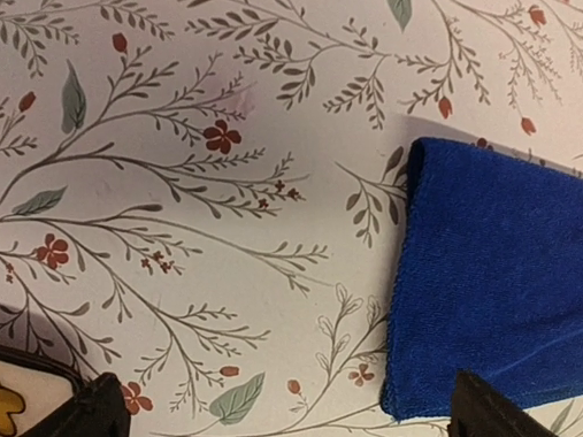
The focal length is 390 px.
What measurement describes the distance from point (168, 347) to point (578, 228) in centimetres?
23.2

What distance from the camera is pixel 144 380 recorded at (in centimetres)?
16.0

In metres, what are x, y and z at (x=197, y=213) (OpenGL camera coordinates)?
(-0.039, 0.002, -0.160)

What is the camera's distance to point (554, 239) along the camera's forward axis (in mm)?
188

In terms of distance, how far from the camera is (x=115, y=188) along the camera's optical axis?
0.154 meters

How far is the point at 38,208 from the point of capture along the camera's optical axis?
0.485 ft

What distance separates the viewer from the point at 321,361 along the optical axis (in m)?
0.174

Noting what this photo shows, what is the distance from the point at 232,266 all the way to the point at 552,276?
17.6 cm

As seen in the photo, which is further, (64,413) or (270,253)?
(270,253)

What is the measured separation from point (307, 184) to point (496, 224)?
98 mm

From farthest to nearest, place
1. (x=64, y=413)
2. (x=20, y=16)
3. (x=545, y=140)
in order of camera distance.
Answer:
(x=545, y=140), (x=20, y=16), (x=64, y=413)

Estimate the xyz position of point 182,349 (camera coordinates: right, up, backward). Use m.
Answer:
(-0.048, -0.058, -0.163)

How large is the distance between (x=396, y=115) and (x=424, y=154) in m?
0.024

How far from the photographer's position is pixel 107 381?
0.086 meters

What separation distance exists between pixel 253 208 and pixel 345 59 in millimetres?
79

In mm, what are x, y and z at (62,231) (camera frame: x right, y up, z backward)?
(-99, -7, -150)

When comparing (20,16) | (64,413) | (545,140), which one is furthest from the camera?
(545,140)

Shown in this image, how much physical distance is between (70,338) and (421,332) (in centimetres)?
16.4

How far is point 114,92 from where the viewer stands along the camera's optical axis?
15.1cm

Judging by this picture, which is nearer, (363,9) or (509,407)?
(509,407)

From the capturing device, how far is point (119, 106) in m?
0.151

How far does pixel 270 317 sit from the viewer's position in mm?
168
